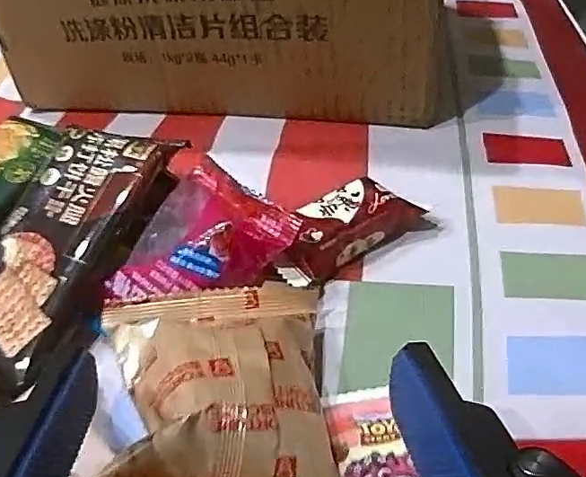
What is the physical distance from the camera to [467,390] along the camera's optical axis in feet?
0.54

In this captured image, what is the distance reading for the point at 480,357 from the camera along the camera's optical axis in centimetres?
17.1

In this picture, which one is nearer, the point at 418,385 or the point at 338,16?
the point at 418,385

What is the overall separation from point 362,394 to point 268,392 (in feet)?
0.13

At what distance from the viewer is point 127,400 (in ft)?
0.56

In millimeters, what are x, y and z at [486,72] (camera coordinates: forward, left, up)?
(281, -108, 89)

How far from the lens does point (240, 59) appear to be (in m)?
0.24

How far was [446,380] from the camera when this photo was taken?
0.339 ft

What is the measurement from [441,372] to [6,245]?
0.16 m

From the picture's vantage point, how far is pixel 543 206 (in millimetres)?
212

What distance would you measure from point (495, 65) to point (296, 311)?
0.665 ft

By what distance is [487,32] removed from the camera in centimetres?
31.2

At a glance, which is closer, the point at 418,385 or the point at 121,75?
the point at 418,385

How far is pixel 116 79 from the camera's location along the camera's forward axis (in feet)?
0.86

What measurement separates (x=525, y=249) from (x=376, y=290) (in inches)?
2.40

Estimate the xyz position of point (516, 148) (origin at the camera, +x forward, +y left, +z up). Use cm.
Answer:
(23.7, -10.3, 3.9)

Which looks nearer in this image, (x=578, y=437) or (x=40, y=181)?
(x=578, y=437)

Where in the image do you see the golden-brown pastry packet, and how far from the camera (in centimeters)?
(236,392), 13.0 centimeters
